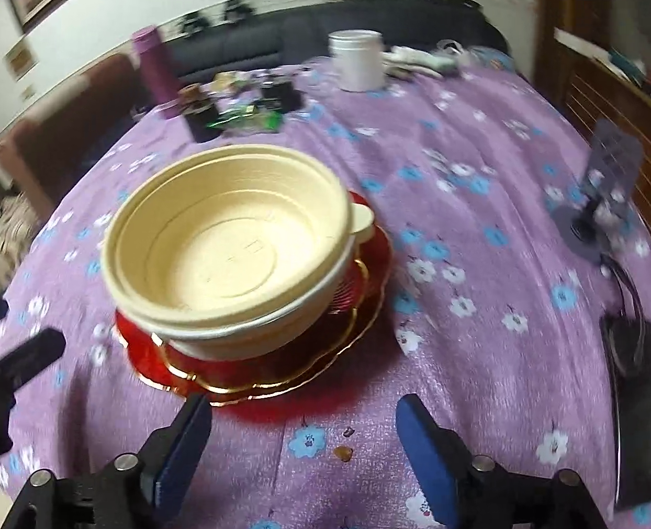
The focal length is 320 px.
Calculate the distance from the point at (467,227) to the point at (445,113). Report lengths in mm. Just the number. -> 244
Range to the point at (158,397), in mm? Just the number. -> 204
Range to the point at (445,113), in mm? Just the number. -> 422
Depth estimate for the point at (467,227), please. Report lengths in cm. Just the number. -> 27.9
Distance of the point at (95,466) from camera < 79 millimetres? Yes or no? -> No.
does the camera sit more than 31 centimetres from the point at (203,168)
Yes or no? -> No.
